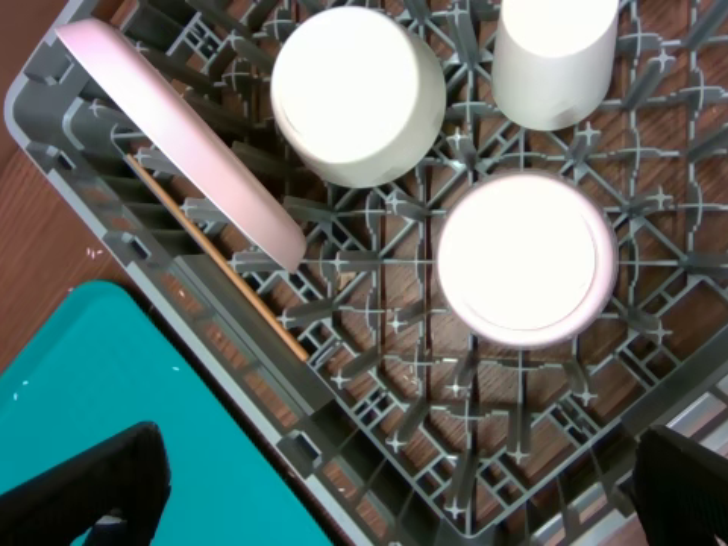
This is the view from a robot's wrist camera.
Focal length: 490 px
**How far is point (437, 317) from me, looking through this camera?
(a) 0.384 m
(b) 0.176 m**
a

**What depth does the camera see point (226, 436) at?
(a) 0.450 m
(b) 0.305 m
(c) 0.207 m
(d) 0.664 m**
a

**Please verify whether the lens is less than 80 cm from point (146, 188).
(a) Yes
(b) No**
a

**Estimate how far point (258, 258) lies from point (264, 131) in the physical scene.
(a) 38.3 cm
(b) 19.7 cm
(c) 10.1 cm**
c

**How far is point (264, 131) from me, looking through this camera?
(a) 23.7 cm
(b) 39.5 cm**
b

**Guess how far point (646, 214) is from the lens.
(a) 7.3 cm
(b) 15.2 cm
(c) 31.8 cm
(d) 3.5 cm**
c

